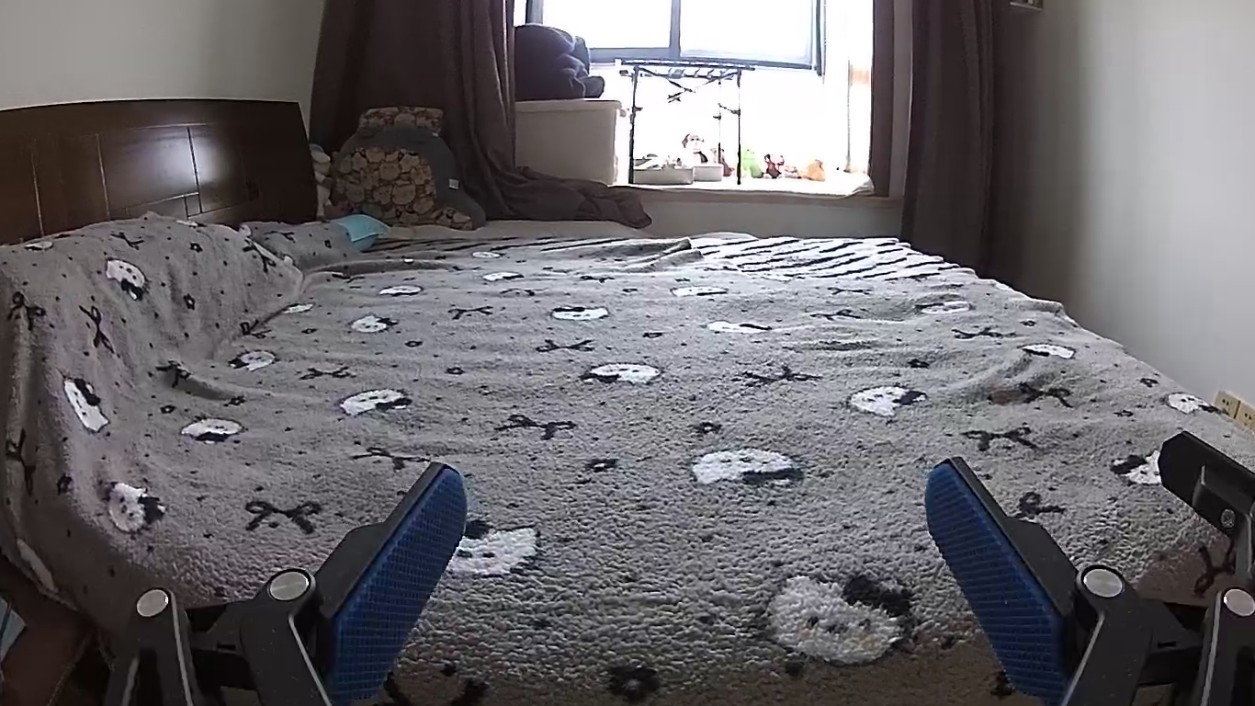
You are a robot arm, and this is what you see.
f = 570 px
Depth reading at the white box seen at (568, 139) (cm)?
around 191.1 centimeters
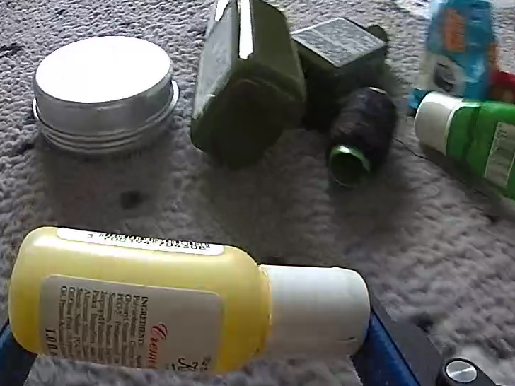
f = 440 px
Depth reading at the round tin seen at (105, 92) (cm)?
around 18.0 centimeters
